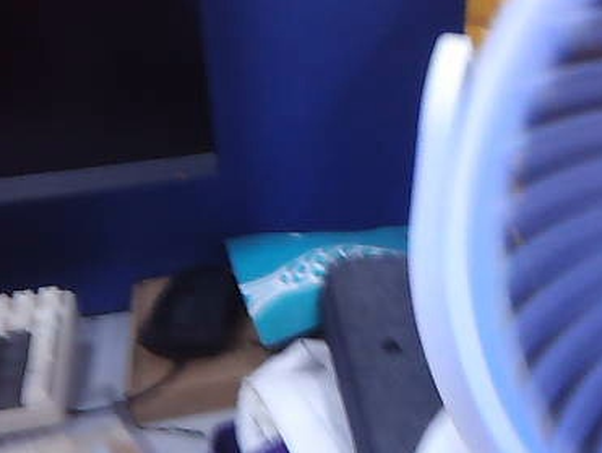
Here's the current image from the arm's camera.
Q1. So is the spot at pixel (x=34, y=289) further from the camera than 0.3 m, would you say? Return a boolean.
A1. true

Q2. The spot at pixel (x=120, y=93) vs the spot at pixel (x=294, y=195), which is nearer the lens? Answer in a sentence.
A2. It's the spot at pixel (x=120, y=93).

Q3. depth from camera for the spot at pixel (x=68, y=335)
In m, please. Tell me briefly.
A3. Looks like 0.583 m.

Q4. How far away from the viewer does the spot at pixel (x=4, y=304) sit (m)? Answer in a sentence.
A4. It's about 0.600 m away.

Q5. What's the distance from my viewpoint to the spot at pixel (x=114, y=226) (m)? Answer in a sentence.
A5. I'd say 0.657 m.

